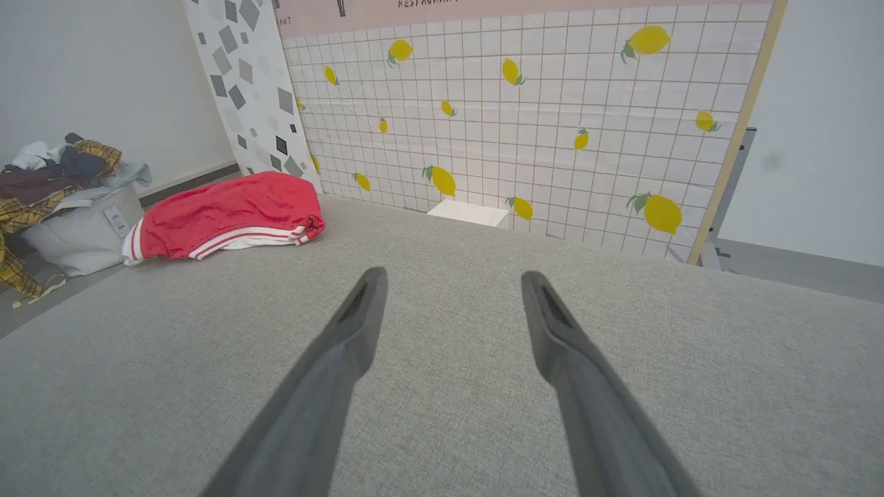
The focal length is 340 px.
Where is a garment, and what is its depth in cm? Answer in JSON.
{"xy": [250, 211], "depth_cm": 46.6}
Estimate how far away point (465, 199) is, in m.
1.051
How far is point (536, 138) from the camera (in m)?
0.853
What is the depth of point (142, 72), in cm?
150.1
